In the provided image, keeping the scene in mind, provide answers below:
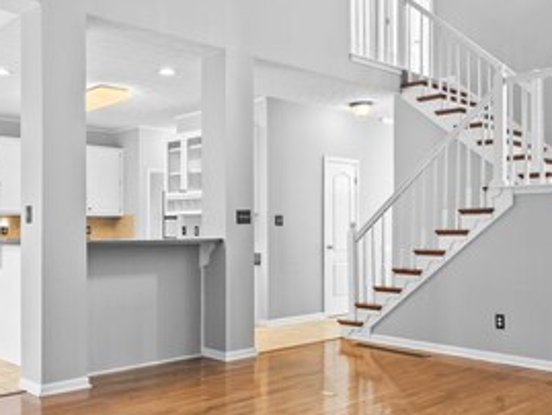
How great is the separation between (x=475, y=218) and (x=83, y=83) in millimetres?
3601

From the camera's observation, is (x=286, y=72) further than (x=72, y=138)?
Yes

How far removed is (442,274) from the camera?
5877 mm

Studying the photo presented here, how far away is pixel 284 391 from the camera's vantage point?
4.49 meters

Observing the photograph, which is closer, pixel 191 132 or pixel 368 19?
pixel 368 19

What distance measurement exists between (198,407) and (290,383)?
914 millimetres

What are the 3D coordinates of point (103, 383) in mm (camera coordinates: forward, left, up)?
(4683, 1292, -1315)

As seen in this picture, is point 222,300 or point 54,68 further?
point 222,300

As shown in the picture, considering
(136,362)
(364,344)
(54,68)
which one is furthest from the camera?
(364,344)

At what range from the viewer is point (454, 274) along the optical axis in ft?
19.0

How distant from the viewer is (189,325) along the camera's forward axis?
5.65m

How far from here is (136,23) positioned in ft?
16.0

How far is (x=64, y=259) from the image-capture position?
439 cm

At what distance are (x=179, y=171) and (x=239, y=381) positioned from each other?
482cm

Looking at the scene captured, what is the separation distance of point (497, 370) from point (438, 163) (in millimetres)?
2809

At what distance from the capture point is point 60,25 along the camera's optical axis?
14.6 feet

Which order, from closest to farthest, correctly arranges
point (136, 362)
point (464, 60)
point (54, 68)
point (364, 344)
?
1. point (54, 68)
2. point (136, 362)
3. point (364, 344)
4. point (464, 60)

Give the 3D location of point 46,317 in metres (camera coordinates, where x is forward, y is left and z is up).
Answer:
(4.29, 1.57, -0.75)

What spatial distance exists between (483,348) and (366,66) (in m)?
3.12

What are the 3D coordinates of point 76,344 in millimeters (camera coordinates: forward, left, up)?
(4464, 1418, -973)

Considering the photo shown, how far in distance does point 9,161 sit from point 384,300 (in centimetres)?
521

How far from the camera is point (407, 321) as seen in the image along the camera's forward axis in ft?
20.1

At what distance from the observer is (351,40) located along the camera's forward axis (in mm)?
6894
